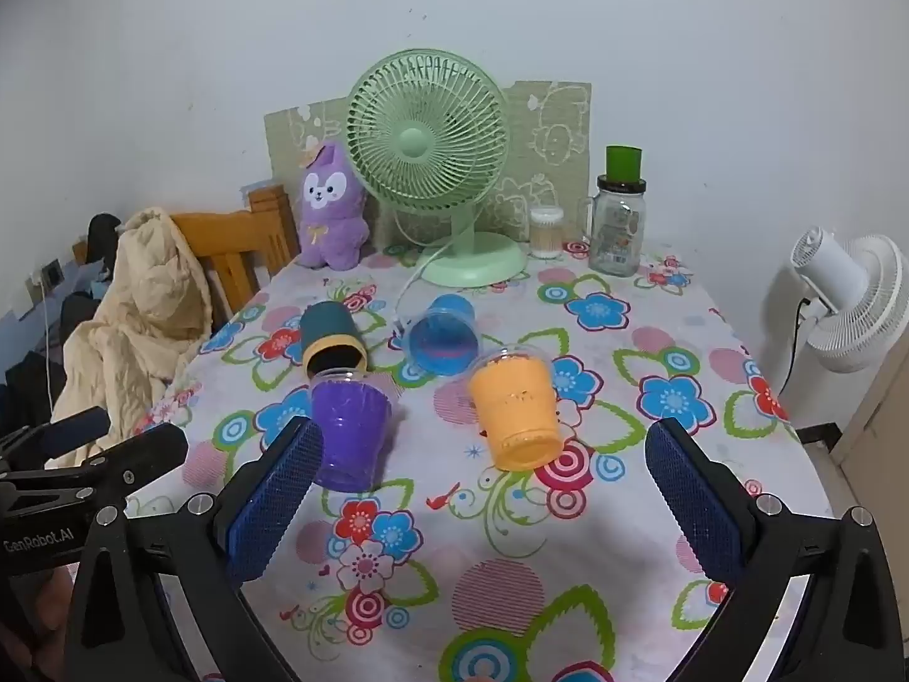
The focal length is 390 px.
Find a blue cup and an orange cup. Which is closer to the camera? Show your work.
Blue cup: pixel (444, 336), depth ≈ 41.5 cm
Orange cup: pixel (517, 414), depth ≈ 27.2 cm
Depths: 27.2 < 41.5
Closer: orange cup
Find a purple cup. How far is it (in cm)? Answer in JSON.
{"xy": [349, 430], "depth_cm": 26.0}
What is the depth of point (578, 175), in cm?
62.5
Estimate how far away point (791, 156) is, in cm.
54.3
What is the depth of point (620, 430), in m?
0.313
